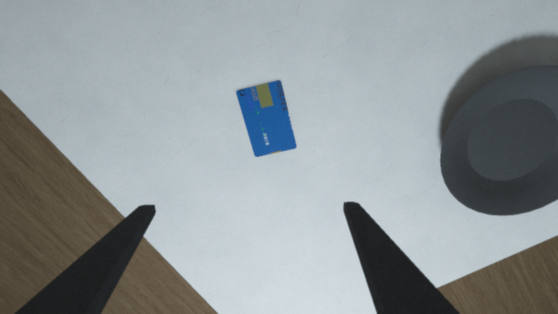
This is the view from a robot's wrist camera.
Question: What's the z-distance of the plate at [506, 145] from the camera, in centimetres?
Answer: It's about 40.5 cm away.

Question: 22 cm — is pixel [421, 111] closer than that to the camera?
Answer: No.

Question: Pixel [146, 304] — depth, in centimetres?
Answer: Looks like 177.9 cm.

